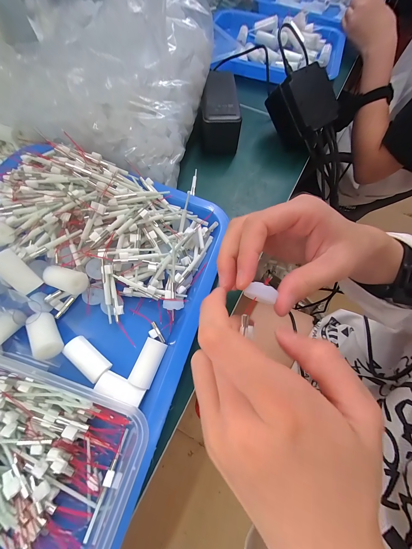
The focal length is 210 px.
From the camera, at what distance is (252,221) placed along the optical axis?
13.3 cm

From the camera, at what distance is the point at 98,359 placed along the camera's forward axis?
19.2 centimetres

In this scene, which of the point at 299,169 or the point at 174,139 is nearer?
the point at 174,139

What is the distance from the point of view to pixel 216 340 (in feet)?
0.307

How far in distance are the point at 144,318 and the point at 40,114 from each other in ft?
0.845

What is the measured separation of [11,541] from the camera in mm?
137

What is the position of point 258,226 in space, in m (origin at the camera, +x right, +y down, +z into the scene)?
(0.032, -0.030, 0.132)

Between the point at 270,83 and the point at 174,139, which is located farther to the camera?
the point at 270,83

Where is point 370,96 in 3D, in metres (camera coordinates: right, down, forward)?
(0.339, -0.367, 0.440)

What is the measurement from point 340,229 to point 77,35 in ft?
1.123

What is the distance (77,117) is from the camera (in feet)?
0.774

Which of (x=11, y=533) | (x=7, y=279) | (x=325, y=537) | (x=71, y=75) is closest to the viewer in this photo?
(x=325, y=537)

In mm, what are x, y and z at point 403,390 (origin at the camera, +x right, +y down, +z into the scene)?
(203, 119, 220)

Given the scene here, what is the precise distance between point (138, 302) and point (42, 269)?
0.327 ft

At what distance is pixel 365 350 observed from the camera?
0.346 m

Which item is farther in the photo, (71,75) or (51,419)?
(71,75)

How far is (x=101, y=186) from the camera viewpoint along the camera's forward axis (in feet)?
0.728

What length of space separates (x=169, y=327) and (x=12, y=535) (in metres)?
0.165

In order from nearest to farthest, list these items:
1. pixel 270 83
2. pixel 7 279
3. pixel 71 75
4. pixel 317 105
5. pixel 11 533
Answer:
pixel 11 533 < pixel 7 279 < pixel 71 75 < pixel 317 105 < pixel 270 83

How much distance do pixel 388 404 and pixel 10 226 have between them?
1.385 ft

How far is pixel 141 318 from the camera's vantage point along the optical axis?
21.9 centimetres

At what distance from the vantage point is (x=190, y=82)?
26.9 cm

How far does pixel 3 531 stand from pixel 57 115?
360 mm
